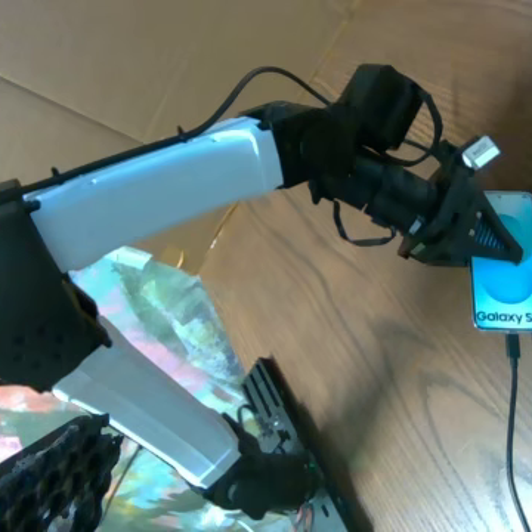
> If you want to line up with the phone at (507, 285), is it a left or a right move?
right
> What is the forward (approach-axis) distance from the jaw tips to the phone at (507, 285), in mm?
333 millimeters
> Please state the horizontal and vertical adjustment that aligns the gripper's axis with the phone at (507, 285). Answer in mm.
right 167 millimeters, down 136 millimeters
